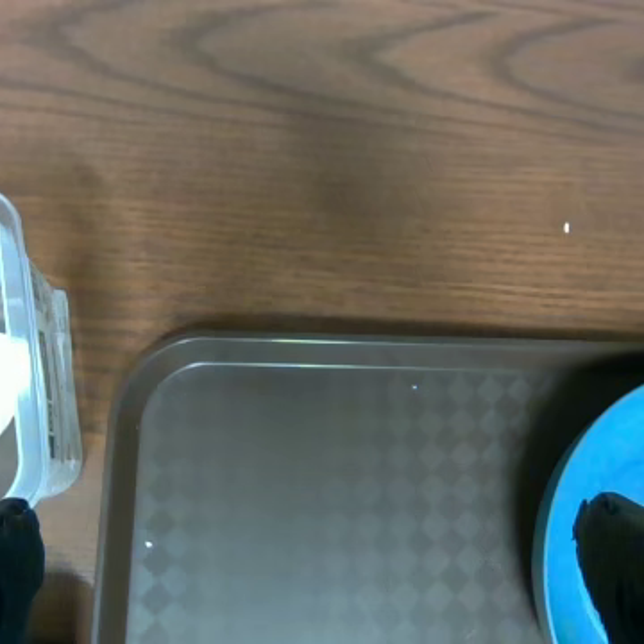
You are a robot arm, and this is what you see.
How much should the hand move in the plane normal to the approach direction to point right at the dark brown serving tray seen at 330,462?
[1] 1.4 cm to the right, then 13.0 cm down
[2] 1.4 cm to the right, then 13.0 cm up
[1]
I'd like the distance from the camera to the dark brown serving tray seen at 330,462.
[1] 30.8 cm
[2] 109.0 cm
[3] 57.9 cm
[1]
